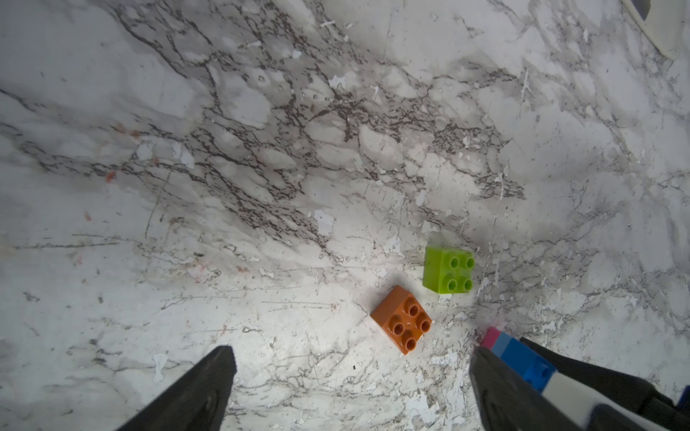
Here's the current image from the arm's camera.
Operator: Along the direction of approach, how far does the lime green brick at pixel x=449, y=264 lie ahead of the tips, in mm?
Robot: Roughly 87 mm
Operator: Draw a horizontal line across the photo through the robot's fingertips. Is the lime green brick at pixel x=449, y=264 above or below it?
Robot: Above
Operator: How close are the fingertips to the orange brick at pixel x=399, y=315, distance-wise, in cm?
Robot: Roughly 8.9 cm
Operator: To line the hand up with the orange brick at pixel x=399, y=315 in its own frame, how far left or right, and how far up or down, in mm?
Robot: 37 mm to the right and 49 mm down
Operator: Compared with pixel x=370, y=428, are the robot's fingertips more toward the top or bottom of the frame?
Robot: Top
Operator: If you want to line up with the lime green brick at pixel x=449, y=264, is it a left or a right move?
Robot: Right
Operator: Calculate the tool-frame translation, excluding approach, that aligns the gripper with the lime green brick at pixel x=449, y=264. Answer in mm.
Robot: 77 mm to the right and 23 mm down
